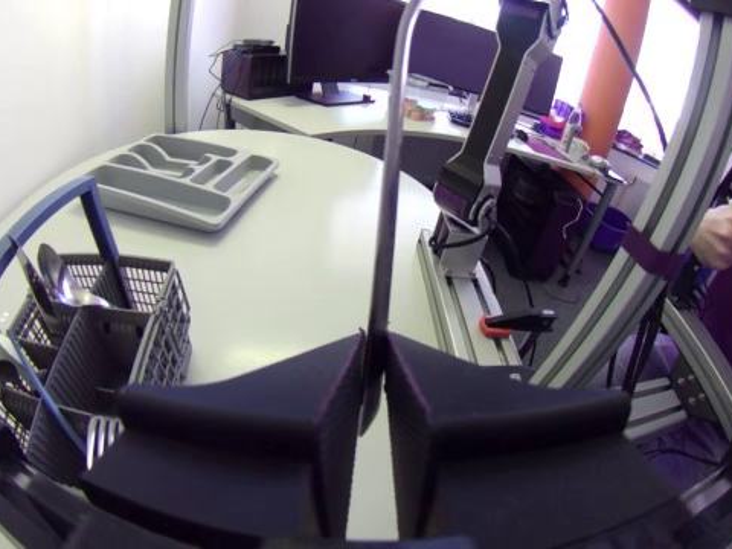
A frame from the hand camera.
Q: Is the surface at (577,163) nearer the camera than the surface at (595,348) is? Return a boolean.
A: False
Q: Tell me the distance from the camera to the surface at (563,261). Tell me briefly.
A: Depth: 1.98 m.
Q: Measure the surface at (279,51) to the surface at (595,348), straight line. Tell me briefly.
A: About 1.54 m.
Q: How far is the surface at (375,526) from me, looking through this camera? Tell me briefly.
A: Roughly 0.24 m.
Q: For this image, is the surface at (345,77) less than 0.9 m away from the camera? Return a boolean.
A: False
